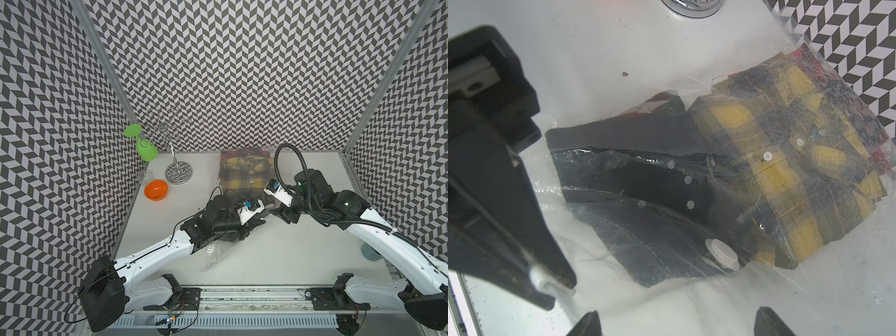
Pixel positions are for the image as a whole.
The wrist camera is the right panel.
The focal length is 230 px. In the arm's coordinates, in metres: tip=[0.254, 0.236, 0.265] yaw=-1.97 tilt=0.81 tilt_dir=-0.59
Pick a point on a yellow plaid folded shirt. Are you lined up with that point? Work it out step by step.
Yellow plaid folded shirt: at (798, 188)
Going straight down, the gripper lands at: (618, 282)
Gap right in the image ≈ 0.247 m
Gap up in the image ≈ 0.122 m
Image right, in the arm's axes = (cos(yaw), sin(yaw)) = (cos(-1.97), sin(-1.97)) = (-0.389, -0.921)
Image up, in the arm's axes = (-sin(yaw), cos(yaw)) = (0.921, -0.389)
Move = gap right × image right + gap up × image up = 0.247 × (-0.389, -0.921) + 0.122 × (0.921, -0.389) = (0.016, -0.275) m
Target = tip + move = (0.254, 0.236) + (0.016, -0.275) = (0.270, -0.039) m
Distance to move = √(0.016² + (-0.275)²) = 0.275 m
Lined up (within 0.02 m)? 0.275 ≥ 0.02, so no
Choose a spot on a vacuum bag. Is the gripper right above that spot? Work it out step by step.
Vacuum bag: at (763, 289)
Going straight down, the gripper lands at: (618, 282)
Gap right in the image ≈ 0.224 m
Gap up in the image ≈ -0.010 m
Image right, in the arm's axes = (cos(yaw), sin(yaw)) = (cos(-1.97), sin(-1.97)) = (-0.389, -0.921)
Image up, in the arm's axes = (-sin(yaw), cos(yaw)) = (0.921, -0.389)
Move = gap right × image right + gap up × image up = 0.224 × (-0.389, -0.921) + (-0.010) × (0.921, -0.389) = (-0.096, -0.202) m
Target = tip + move = (0.254, 0.236) + (-0.096, -0.202) = (0.158, 0.034) m
Distance to move = √((-0.096)² + (-0.202)²) = 0.224 m
Lined up (within 0.02 m)? 0.224 ≥ 0.02, so no
